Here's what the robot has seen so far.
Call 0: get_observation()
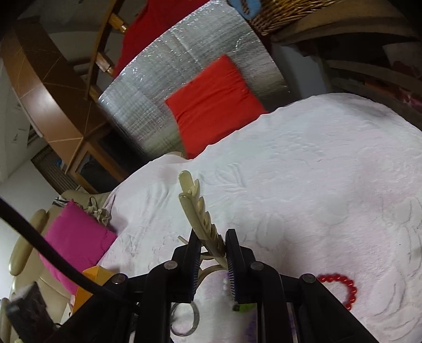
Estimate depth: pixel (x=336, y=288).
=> 11.2cm.
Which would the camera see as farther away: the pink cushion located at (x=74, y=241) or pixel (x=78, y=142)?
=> Pixel (x=78, y=142).
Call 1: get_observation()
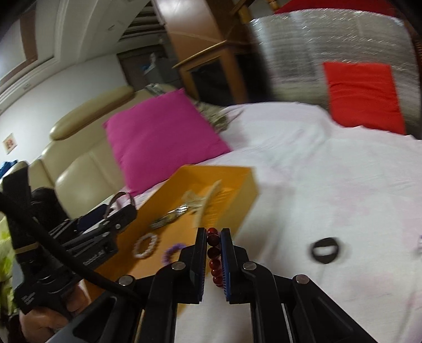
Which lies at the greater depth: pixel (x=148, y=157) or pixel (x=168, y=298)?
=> Pixel (x=148, y=157).
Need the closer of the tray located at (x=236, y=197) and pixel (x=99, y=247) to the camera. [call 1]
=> Pixel (x=99, y=247).
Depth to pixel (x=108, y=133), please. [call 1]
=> 59.2cm.
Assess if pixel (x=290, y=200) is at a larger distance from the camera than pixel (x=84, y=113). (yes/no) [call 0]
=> No.
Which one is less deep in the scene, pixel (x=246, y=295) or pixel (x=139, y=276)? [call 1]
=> Pixel (x=246, y=295).
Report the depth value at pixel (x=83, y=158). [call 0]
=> 89.6cm.
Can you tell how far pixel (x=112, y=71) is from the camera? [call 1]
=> 337.0cm.
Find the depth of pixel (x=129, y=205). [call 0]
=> 66.0cm.
